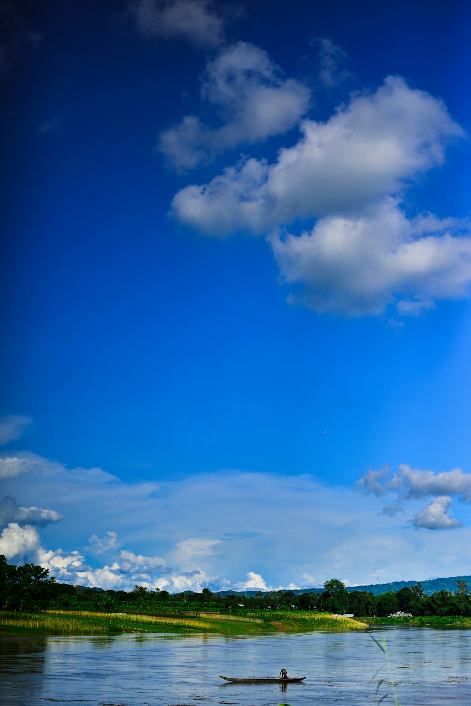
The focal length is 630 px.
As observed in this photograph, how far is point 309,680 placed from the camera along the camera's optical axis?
4512 cm

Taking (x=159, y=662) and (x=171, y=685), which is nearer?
(x=171, y=685)

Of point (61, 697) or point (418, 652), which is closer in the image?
point (61, 697)

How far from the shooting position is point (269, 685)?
41781 mm

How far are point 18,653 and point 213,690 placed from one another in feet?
77.8

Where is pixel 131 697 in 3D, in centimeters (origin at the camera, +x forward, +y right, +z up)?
(3531, -585, -1932)

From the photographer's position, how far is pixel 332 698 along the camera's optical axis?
37.0 metres

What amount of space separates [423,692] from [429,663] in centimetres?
2113

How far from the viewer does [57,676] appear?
139 feet

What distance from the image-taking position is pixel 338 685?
43.3 m

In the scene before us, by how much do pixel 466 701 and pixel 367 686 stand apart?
318 inches

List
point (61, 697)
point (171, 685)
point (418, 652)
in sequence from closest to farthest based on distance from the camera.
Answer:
point (61, 697) < point (171, 685) < point (418, 652)

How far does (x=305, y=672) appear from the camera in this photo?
165ft

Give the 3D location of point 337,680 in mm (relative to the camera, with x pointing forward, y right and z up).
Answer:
(46000, 7484, -23899)

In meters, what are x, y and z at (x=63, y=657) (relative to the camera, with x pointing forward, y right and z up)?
(54.31, -14.85, -26.23)

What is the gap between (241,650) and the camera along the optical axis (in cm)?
6994

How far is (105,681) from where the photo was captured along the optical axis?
41.3m

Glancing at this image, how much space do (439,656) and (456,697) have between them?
32.8 metres

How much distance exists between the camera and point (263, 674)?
47.2 metres

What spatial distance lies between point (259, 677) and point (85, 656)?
63.8 feet

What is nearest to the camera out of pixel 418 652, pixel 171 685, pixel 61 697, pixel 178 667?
pixel 61 697

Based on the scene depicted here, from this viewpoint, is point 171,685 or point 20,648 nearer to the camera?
point 171,685

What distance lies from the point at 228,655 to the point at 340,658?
11.6 m
